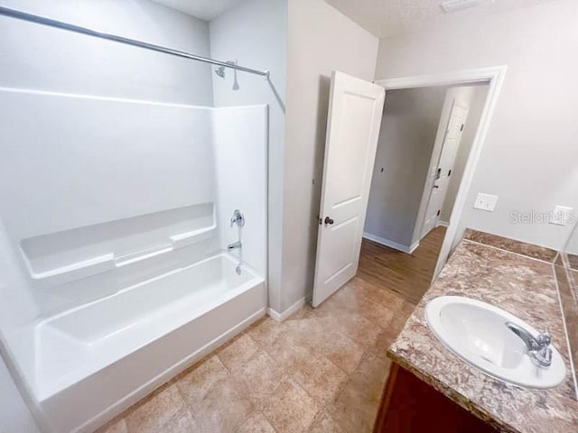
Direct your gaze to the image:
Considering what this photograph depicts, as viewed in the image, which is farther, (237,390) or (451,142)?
(451,142)

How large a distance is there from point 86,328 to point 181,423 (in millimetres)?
958

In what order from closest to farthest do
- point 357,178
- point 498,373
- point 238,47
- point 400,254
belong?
point 498,373
point 238,47
point 357,178
point 400,254

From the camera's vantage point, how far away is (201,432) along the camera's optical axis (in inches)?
48.1

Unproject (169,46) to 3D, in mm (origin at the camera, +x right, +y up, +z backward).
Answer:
(-849, 1208, -1638)

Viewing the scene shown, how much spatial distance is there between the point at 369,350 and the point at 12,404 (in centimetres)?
188

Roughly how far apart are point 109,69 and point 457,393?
229cm

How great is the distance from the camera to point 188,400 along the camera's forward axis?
1.37 m

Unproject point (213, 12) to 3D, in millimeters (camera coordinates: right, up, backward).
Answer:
(-520, 1412, -1593)

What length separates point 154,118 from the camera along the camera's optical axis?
5.34ft

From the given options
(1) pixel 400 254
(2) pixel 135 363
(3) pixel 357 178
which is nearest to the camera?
(2) pixel 135 363

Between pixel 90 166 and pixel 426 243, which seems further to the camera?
pixel 426 243

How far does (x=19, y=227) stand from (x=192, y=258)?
3.61 ft

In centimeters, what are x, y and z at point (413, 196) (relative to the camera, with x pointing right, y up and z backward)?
(161, 26, -300)

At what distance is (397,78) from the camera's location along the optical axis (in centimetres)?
186

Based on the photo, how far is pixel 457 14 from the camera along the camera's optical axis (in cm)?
149

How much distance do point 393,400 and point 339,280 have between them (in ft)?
4.87

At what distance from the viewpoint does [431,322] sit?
2.97 feet

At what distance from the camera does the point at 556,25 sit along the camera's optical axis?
1264 millimetres

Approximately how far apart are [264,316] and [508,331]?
159cm

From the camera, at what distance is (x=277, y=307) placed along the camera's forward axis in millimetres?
1935

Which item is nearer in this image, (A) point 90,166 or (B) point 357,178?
(A) point 90,166

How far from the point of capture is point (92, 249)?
1.57m
